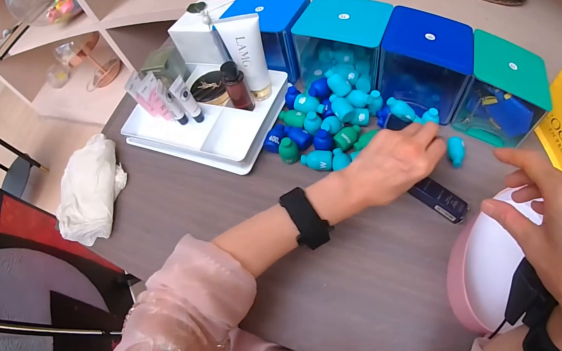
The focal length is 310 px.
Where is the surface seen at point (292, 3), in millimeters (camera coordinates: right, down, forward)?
(13, -274, 429)

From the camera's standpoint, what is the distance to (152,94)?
44.3 centimetres

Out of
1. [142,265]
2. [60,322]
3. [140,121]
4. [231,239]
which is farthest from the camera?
[60,322]

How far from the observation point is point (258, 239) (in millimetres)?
279

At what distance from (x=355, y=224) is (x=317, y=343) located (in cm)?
15.4

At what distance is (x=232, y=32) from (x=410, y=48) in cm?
22.8

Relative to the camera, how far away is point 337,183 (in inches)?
11.61

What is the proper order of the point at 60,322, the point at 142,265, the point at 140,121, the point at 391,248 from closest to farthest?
the point at 391,248
the point at 142,265
the point at 140,121
the point at 60,322

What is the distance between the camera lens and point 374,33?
368 mm

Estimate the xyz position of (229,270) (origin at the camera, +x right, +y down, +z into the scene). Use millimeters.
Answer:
(-47, 84, 266)

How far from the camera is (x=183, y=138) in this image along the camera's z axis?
0.48m

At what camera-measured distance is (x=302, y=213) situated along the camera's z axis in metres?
0.29

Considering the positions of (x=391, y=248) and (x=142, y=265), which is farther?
(x=142, y=265)

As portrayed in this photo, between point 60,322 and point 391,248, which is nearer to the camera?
point 391,248

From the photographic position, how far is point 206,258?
0.26 meters

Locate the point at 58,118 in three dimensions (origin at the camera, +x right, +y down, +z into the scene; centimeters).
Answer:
(-138.2, -43.4, 153.6)

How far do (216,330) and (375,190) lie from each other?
20.3cm

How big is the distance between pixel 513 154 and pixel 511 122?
23.2cm

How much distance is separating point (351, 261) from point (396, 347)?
12.1 cm

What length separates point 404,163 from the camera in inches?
10.89

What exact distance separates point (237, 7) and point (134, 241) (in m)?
0.40

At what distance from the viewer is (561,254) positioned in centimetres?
11.9
